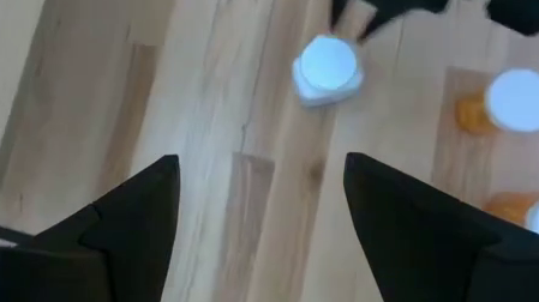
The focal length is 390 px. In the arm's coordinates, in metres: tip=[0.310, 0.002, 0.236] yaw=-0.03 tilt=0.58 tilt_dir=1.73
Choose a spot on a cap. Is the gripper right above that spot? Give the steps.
Cap: pixel (522, 94)
Spot straight below the gripper: (272, 187)
Error right in the picture ~ 0.178 m
Error up in the picture ~ 0.062 m
Picture right, in the arm's axes = (cos(yaw), sin(yaw)) = (cos(-0.03), sin(-0.03)) = (1.000, -0.030)
Picture up, in the arm's axes = (-sin(yaw), cos(yaw)) = (0.030, 1.000)
Move = error right * picture right + error up * picture up = 0.178 * (1.000, -0.030) + 0.062 * (0.030, 1.000) = (0.180, 0.057) m
Target = tip + move = (0.310, 0.002) + (0.180, 0.057) = (0.490, 0.059) m
Distance to move = sqrt(0.180**2 + 0.057**2) = 0.189 m
Lined up (within 0.02 m)? 0.189 >= 0.02, so no
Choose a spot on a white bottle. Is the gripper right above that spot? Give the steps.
White bottle: pixel (327, 72)
Spot straight below the gripper: (272, 187)
Error right in the picture ~ 0.042 m
Error up in the picture ~ 0.079 m
Picture right, in the arm's axes = (cos(yaw), sin(yaw)) = (cos(-0.03), sin(-0.03)) = (1.000, -0.030)
Picture up, in the arm's axes = (-sin(yaw), cos(yaw)) = (0.030, 1.000)
Move = error right * picture right + error up * picture up = 0.042 * (1.000, -0.030) + 0.079 * (0.030, 1.000) = (0.044, 0.078) m
Target = tip + move = (0.310, 0.002) + (0.044, 0.078) = (0.354, 0.080) m
Distance to move = sqrt(0.044**2 + 0.078**2) = 0.090 m
Lined up (within 0.02 m)? 0.090 >= 0.02, so no
